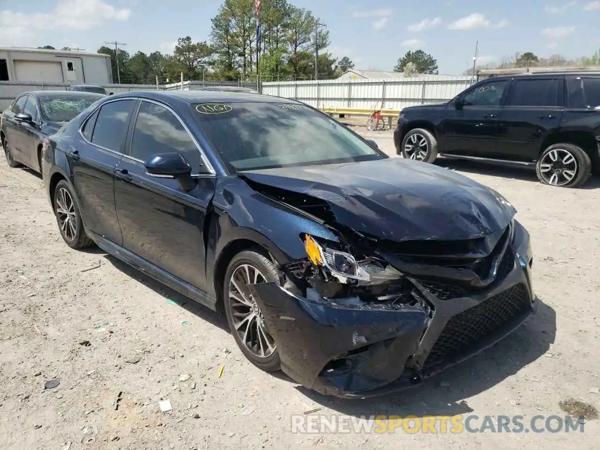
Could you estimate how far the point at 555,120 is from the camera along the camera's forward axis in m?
8.14

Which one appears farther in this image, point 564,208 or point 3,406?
point 564,208

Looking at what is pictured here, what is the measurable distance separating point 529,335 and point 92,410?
2918 millimetres

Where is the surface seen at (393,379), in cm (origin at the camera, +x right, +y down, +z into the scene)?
(48, 80, 245)

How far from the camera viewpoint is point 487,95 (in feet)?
30.0

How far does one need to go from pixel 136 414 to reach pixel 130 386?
0.29 metres

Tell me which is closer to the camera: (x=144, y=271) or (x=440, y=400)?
(x=440, y=400)

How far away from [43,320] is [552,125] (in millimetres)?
8128

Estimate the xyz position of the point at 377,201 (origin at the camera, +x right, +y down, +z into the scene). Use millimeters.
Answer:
(452, -135, 2773)

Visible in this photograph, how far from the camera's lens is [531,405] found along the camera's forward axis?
8.80 ft

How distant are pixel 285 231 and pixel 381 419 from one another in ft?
3.79

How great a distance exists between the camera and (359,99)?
81.4 feet

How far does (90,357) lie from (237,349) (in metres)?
0.99

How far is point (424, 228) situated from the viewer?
2609mm

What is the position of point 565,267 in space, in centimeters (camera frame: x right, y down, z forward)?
(261, 42, 468)

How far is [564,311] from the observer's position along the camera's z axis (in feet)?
12.5

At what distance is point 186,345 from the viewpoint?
336cm

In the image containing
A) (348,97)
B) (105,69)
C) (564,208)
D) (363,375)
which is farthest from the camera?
(105,69)

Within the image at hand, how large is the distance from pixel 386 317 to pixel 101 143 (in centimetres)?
331

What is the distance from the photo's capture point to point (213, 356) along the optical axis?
3.21 meters

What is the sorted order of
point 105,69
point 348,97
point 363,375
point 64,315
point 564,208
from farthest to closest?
point 105,69 > point 348,97 > point 564,208 > point 64,315 > point 363,375

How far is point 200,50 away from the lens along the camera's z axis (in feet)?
228

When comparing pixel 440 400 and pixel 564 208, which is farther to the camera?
pixel 564 208
